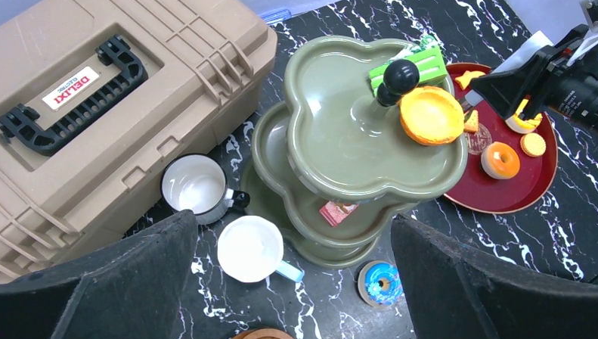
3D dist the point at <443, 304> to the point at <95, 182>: 34.1 centimeters
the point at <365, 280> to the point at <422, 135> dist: 27.7 centimeters
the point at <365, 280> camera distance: 49.8 centimeters
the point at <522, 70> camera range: 39.5 centimeters
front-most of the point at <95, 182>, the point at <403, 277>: the point at <403, 277>
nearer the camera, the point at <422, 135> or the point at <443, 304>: the point at <443, 304>
